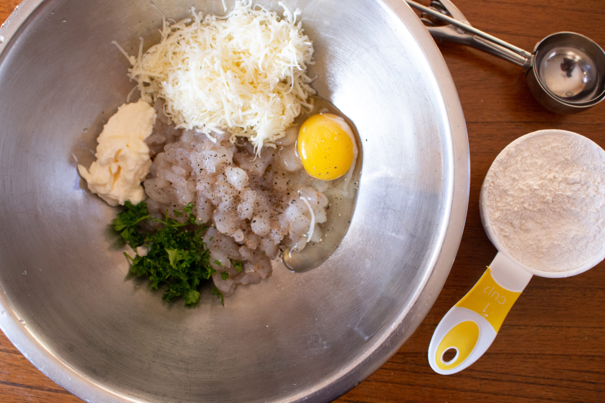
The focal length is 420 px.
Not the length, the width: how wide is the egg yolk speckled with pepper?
about 3.4cm
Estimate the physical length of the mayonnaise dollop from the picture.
about 6.2cm
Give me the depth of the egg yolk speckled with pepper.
about 24.9cm
